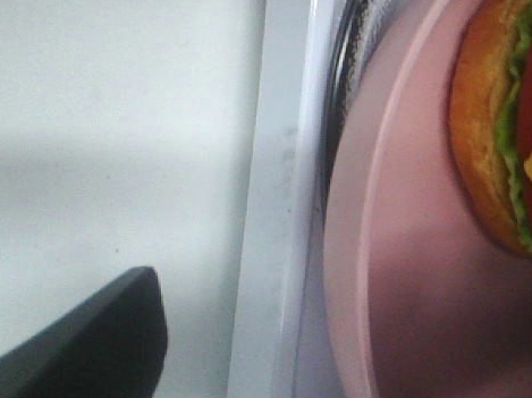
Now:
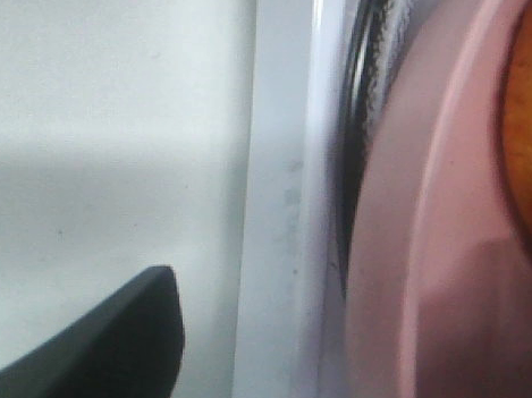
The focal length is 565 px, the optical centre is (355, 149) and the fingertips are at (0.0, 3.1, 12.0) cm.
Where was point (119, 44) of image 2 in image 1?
[158, 32]
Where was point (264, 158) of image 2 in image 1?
[267, 127]
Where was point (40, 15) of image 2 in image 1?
[99, 4]
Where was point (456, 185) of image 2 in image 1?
[413, 152]
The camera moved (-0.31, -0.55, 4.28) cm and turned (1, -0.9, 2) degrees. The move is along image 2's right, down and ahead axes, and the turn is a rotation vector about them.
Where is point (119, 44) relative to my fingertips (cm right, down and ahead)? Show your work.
In image 1: (158, 32)
Lens distortion: small
Corrected for the turn = (158, 32) rotated by (-1, 0.9, -2) degrees = (165, 50)
Parallax in x = 165 - 119 = 46 px
Pixels from centre = 165 - 355 = -190 px
Depth = (focal length × move right - pixels from centre × move ahead) / parallax = (565 × (-0.31) - (-190) × 4.28) / 46 = (-175.15 - (-813.2)) / 46 = 638.05 / 46 = 13.9 cm
Right of the camera = (x - centre x) × depth / focal length = (119 - 355) × 13.9 / 565 = -5.8 cm
Down from the camera = (y - centre y) × depth / focal length = (44 - 149) × 13.9 / 565 = -2.6 cm
From the fingertips = (right, down, depth) - fingertips = (-5.8, -2.6, 13.9) - (0.0, 3.1, 12.0) = (-5.8, -5.7, 1.9) cm
Would closing now pinch that exact spot? no
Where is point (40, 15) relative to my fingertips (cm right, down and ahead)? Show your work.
In image 1: (99, 4)
Lens distortion: small
Corrected for the turn = (99, 4) rotated by (-1, 0.9, -2) degrees = (106, 24)
Parallax in x = 106 - 40 = 66 px
Pixels from centre = 106 - 355 = -249 px
Depth = (focal length × move right - pixels from centre × move ahead) / parallax = (565 × (-0.31) - (-249) × 4.28) / 66 = (-175.15 - (-1065.72)) / 66 = 890.57 / 66 = 13.5 cm
Right of the camera = (x - centre x) × depth / focal length = (40 - 355) × 13.5 / 565 = -7.5 cm
Down from the camera = (y - centre y) × depth / focal length = (15 - 149) × 13.5 / 565 = -3.2 cm
From the fingertips = (right, down, depth) - fingertips = (-7.5, -3.2, 13.5) - (0.0, 3.1, 12.0) = (-7.5, -6.3, 1.5) cm
Would closing now pinch that exact spot? no
